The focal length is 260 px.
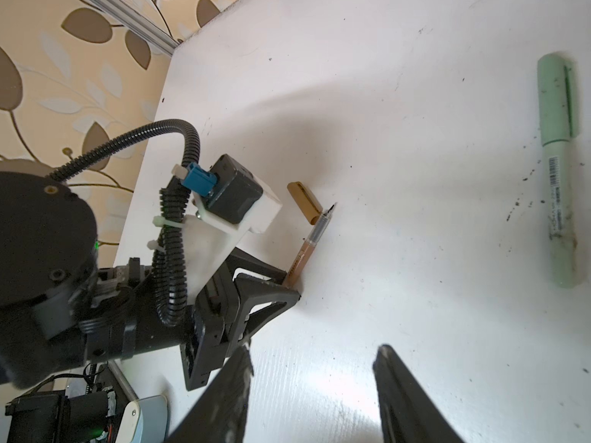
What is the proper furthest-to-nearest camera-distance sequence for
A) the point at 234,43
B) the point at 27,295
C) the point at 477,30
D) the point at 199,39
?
1. the point at 199,39
2. the point at 234,43
3. the point at 477,30
4. the point at 27,295

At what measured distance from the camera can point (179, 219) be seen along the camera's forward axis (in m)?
0.162

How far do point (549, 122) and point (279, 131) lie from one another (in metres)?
0.267

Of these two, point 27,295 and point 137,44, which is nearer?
point 27,295

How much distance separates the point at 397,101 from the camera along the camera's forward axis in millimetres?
231

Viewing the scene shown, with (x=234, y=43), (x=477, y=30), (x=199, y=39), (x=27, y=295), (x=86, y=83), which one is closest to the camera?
(x=27, y=295)

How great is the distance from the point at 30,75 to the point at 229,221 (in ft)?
2.425

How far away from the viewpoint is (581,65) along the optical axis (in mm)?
149

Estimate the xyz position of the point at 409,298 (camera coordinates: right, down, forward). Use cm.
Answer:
(8.8, 5.5, 19.2)

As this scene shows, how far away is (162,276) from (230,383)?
11.6 centimetres

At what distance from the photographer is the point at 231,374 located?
0.268ft

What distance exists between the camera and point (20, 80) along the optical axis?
1.904ft

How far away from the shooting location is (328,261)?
247 mm

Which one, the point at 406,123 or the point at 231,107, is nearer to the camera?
the point at 406,123

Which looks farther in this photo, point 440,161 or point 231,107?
point 231,107

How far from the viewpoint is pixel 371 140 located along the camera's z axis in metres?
0.241

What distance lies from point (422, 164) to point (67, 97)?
31.57 inches

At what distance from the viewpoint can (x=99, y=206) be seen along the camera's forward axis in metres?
0.697

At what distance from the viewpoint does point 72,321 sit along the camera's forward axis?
5.63 inches

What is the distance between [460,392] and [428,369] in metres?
0.021

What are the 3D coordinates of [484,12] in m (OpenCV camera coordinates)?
(0.155, -0.160, 0.194)

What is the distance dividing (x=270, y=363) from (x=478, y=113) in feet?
0.929

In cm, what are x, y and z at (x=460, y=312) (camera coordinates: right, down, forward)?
(11.3, 5.8, 16.9)
